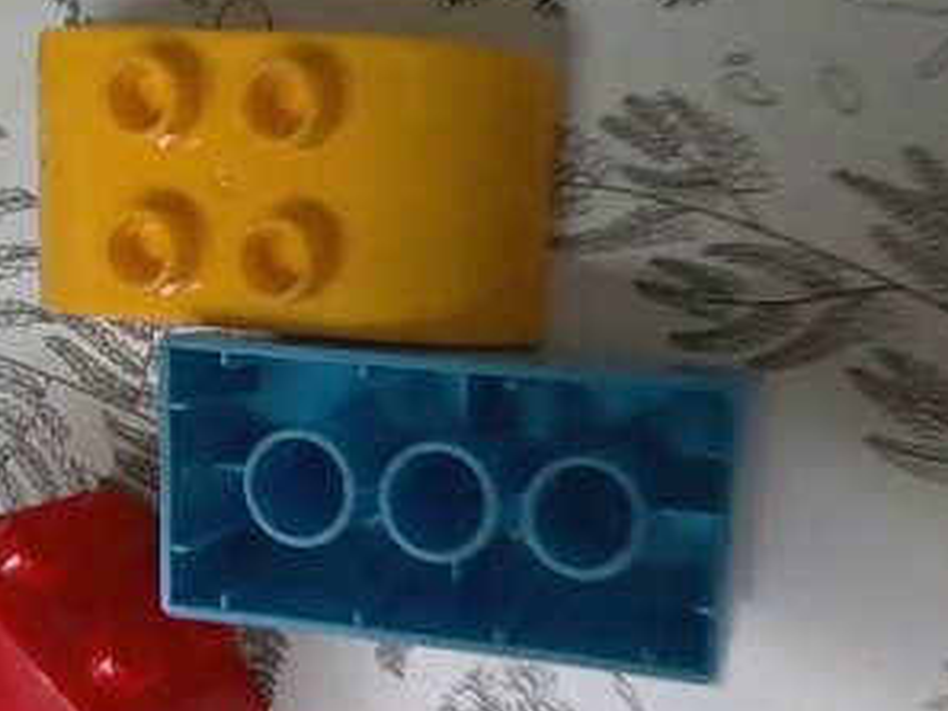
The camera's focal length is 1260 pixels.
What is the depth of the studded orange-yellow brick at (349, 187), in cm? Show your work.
Real span ≈ 5.8 cm
Edge pixels: (43, 171), (551, 198)
Apparent span = √((551 - 43)² + (198 - 171)²) = 509 px
Distance = focal length · real span / apparent span = 1260 · 5.8 / 509 = 14.4 cm
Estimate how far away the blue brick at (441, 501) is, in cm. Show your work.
Real span ≈ 6.3 cm
Edge pixels: (165, 476), (732, 529)
Apparent span = √((732 - 165)² + (529 - 476)²) = 569 px
Distance = focal length · real span / apparent span = 1260 · 6.3 / 569 = 14.0 cm
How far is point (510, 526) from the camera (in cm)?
13.5
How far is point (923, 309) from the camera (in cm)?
14.0
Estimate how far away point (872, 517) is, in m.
0.146
